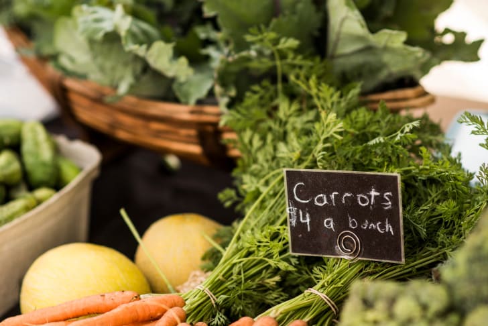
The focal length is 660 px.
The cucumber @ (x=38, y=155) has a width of 4.6 centimetres.
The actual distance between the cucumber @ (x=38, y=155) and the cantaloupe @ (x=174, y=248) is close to 26.0 centimetres.
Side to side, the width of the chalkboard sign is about 11.3 centimetres.
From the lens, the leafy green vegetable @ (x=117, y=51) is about 84.9 centimetres away.
